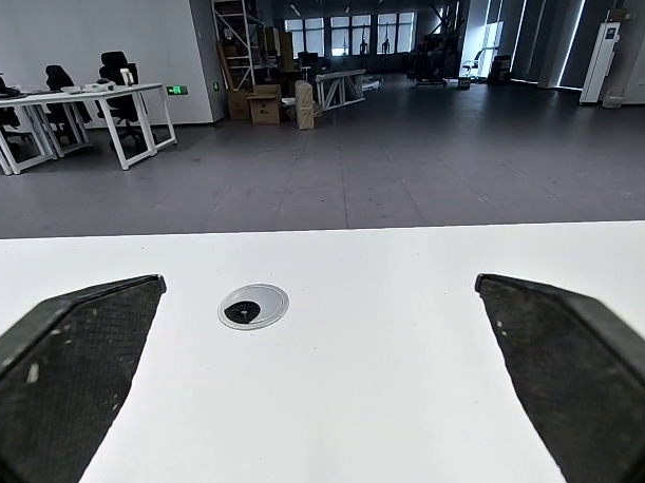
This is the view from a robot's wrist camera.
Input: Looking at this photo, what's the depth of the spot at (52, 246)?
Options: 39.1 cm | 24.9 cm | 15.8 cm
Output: 39.1 cm
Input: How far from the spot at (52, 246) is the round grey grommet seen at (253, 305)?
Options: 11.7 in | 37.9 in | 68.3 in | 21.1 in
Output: 11.7 in
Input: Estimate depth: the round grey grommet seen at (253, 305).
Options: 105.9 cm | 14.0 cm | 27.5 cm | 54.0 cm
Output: 27.5 cm
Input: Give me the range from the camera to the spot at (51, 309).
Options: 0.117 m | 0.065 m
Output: 0.065 m
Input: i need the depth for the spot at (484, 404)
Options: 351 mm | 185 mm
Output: 185 mm
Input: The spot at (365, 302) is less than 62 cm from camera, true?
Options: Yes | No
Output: Yes
